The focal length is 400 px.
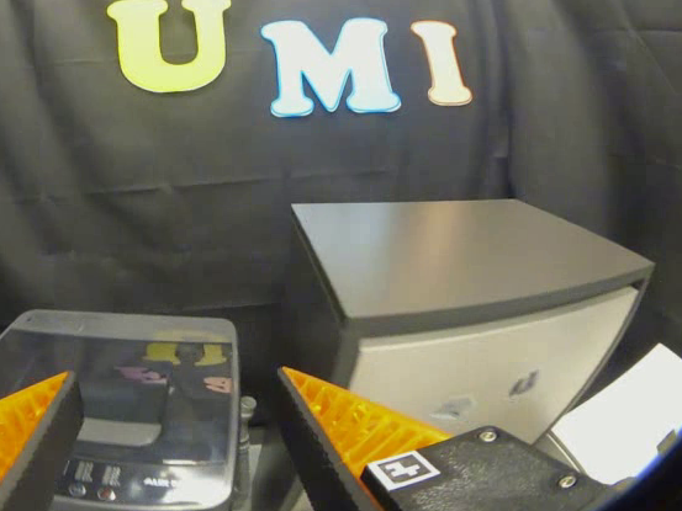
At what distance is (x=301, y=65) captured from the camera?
955 mm

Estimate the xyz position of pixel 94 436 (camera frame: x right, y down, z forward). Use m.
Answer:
(-0.258, 0.259, 0.367)

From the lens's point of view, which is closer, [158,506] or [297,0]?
[158,506]

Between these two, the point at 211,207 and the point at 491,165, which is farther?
the point at 491,165

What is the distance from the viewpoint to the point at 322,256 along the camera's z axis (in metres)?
0.387

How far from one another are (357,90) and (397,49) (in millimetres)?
202

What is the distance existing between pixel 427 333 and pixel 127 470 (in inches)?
13.61

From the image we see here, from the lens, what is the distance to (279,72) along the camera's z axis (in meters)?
0.947

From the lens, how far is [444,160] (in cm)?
113.5

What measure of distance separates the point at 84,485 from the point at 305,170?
3.050 ft

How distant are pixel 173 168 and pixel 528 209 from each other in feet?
2.658

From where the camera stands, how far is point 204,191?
0.966 metres

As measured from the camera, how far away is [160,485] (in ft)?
1.108

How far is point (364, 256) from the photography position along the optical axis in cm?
39.3

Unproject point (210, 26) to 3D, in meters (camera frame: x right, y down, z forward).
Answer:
(-0.286, -0.678, 0.846)

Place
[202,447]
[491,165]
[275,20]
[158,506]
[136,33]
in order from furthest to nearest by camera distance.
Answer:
[491,165]
[275,20]
[136,33]
[202,447]
[158,506]

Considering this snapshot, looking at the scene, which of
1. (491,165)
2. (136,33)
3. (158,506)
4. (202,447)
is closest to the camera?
(158,506)

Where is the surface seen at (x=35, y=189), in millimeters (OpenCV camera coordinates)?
(-712, -174, 743)

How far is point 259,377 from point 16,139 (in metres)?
1.016

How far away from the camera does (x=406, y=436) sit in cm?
11.0

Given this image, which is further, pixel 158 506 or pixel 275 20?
pixel 275 20

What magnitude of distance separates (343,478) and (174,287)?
1011 millimetres

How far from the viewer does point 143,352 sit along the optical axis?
51.4 cm
